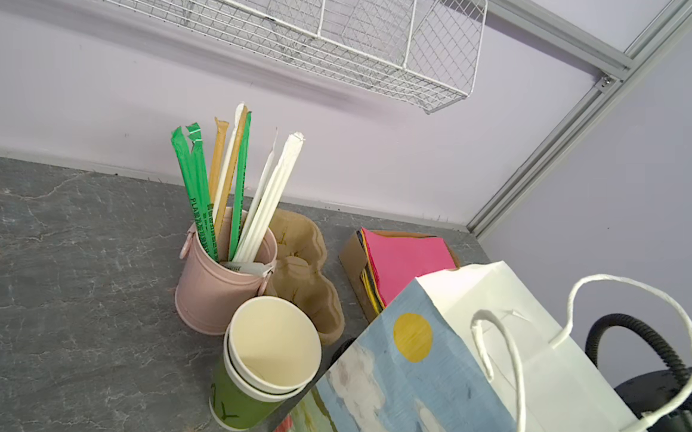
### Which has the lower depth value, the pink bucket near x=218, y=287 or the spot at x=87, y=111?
the pink bucket near x=218, y=287

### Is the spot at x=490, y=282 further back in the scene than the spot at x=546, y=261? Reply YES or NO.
NO

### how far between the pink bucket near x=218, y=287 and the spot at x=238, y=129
0.158 metres

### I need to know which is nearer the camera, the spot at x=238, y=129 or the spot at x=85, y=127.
the spot at x=238, y=129

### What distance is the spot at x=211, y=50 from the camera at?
0.541 metres

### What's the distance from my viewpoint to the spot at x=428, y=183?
0.881 metres

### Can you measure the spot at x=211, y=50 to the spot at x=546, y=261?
0.757 metres

